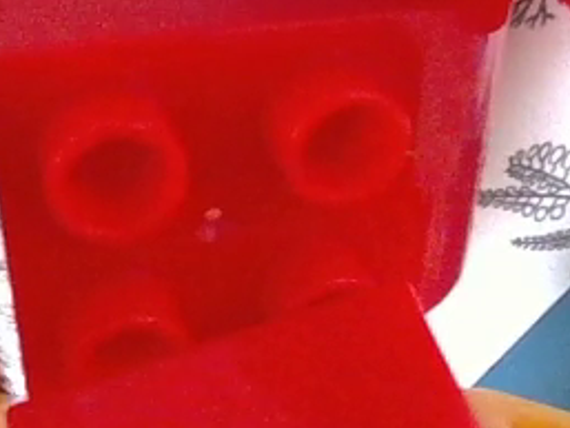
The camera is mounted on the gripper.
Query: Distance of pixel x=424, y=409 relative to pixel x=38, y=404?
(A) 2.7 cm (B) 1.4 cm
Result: A
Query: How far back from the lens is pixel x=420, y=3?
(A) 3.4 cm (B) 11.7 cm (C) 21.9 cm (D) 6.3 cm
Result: D
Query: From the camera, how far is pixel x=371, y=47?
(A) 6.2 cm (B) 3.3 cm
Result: A
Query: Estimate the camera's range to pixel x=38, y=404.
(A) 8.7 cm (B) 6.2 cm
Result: B
